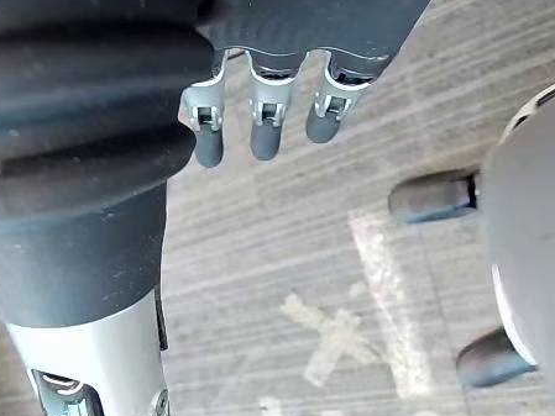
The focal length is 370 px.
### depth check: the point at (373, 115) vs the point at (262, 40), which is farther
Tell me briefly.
Farther: the point at (373, 115)

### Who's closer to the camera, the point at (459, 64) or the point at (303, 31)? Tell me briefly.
The point at (303, 31) sits closer.

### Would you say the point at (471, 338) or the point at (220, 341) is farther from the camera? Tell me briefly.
It would be the point at (220, 341).

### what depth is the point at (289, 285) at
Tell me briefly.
0.704 m from the camera.

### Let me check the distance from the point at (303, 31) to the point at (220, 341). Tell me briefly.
Looks like 0.744 m.

